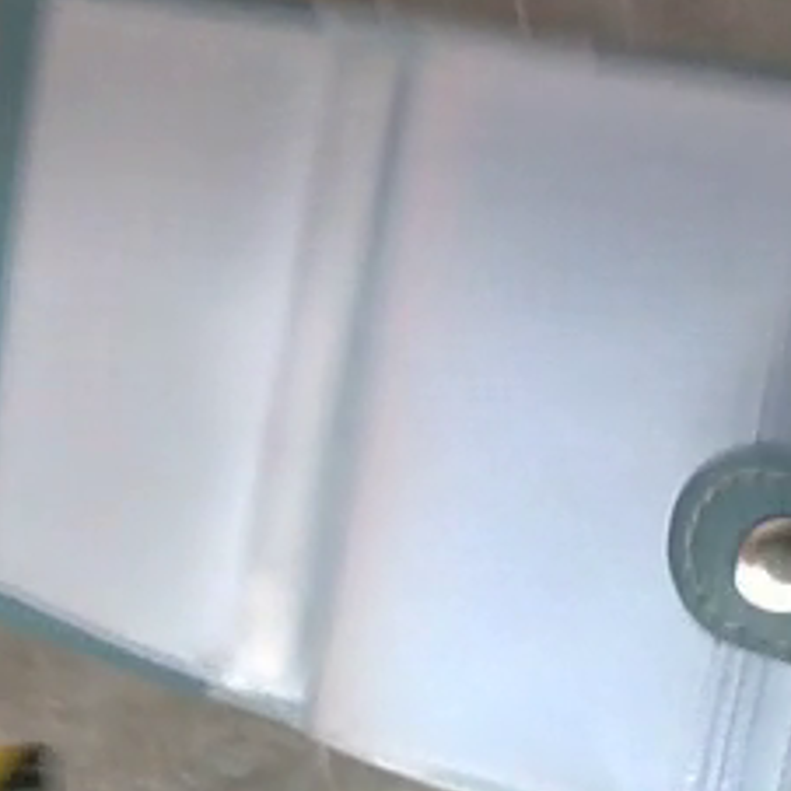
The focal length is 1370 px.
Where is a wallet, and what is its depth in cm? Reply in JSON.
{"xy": [484, 407], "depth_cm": 18.0}
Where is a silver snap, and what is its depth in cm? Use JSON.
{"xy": [789, 565], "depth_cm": 14.1}
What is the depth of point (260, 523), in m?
0.196
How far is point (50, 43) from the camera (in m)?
0.220
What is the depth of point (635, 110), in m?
0.175
